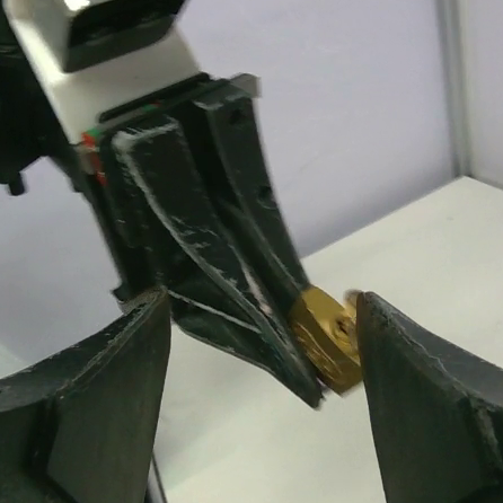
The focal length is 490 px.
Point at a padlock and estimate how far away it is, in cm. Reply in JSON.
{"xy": [325, 335], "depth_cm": 16.9}
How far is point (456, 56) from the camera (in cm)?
84.4
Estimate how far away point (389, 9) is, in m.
0.784
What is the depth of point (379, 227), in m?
0.878
